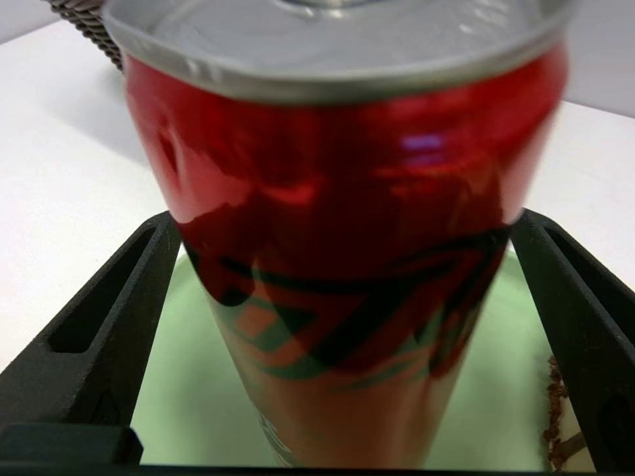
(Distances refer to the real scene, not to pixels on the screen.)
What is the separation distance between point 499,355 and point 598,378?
0.098 m

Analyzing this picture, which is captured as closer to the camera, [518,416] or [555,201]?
[518,416]

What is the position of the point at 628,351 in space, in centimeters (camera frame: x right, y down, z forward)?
(5.3, 1.9, 7.3)

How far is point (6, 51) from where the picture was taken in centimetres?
43.9

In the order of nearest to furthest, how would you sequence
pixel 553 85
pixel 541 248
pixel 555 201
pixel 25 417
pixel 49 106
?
pixel 25 417, pixel 541 248, pixel 555 201, pixel 553 85, pixel 49 106

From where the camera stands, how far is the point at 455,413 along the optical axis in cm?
15.9

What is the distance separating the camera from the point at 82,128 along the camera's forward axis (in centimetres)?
32.2

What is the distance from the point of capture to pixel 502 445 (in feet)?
0.495

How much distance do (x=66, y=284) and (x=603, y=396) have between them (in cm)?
23.1

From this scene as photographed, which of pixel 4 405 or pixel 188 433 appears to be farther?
pixel 188 433

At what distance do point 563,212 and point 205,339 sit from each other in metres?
0.193

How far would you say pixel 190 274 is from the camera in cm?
20.8

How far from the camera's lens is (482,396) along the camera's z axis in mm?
163

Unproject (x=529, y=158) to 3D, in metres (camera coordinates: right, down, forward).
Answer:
(0.128, -0.048, 0.262)

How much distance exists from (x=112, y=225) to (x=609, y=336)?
242 mm

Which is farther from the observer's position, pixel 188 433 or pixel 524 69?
pixel 524 69

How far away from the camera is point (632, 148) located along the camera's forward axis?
261mm

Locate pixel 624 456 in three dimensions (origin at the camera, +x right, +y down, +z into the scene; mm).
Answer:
(51, 36, 72)

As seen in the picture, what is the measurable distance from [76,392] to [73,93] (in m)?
0.374

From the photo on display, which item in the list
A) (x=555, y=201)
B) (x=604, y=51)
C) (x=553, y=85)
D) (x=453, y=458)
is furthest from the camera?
(x=553, y=85)

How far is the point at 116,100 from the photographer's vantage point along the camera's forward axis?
0.348 m

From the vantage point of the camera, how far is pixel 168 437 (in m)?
0.161

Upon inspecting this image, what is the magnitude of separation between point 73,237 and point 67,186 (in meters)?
0.052
